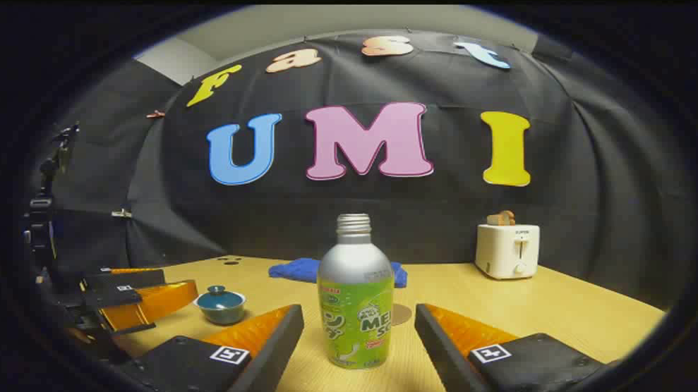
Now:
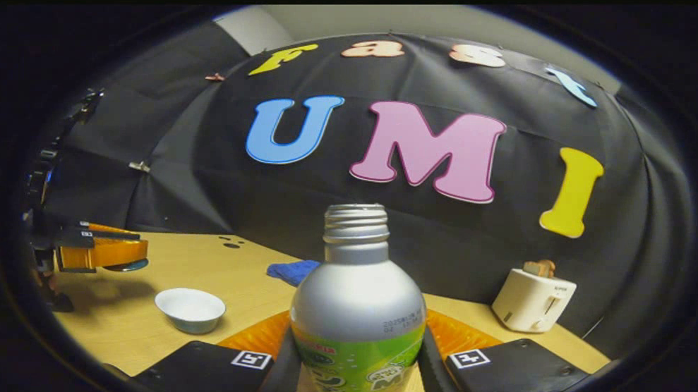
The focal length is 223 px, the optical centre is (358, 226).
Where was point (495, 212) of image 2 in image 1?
[439, 180]
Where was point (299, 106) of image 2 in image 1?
[244, 128]
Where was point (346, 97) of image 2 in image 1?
[282, 112]
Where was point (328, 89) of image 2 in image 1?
[264, 107]
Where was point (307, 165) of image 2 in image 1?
[269, 179]
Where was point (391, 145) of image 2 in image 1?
[333, 146]
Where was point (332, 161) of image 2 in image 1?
[289, 170]
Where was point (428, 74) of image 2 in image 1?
[346, 74]
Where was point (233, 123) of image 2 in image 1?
[191, 155]
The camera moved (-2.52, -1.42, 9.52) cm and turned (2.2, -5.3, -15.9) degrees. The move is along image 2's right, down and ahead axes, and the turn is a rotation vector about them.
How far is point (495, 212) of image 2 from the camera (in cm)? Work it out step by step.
In image 1: (439, 180)
Lens distortion: too large to triangulate
Depth by eye ≈ 48.7 cm
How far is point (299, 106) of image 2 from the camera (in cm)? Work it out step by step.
In image 1: (244, 128)
Lens distortion: too large to triangulate
Depth by eye ≈ 59.0 cm
